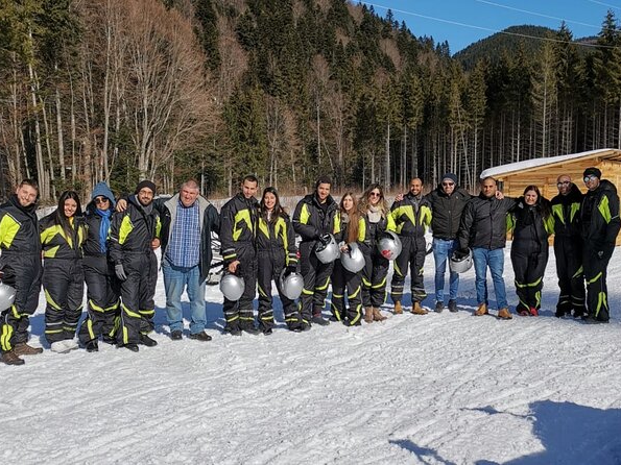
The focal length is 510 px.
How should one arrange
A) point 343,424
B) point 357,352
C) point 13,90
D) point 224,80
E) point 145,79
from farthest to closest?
point 224,80, point 145,79, point 13,90, point 357,352, point 343,424

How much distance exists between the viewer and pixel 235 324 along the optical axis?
6798mm

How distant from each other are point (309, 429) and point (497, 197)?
4.97 meters

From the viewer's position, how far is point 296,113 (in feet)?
189

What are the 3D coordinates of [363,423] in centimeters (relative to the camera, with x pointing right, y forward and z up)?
(42, 401, -151)

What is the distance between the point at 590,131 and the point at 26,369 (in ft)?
189

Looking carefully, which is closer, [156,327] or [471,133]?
[156,327]

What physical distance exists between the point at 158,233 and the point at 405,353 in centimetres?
342

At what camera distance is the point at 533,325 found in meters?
6.88

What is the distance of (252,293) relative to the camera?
6762mm

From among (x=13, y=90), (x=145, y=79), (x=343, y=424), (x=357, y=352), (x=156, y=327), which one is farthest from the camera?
(x=145, y=79)

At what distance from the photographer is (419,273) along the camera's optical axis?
796cm

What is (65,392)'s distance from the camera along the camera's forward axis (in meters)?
4.79

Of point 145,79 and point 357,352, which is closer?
point 357,352

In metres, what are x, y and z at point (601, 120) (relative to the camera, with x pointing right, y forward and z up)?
(28.75, 50.43, 11.08)

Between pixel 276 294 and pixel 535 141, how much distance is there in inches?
2017

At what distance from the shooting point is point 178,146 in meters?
31.9

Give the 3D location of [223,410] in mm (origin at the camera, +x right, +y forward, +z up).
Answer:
(-743, 4340, -1524)

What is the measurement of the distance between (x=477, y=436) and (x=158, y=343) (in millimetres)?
4140

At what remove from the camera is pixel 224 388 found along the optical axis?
4.86 m

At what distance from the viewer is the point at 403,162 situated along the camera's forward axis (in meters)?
59.0

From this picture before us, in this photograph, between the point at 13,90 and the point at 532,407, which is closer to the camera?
the point at 532,407

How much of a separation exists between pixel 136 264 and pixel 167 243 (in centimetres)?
52
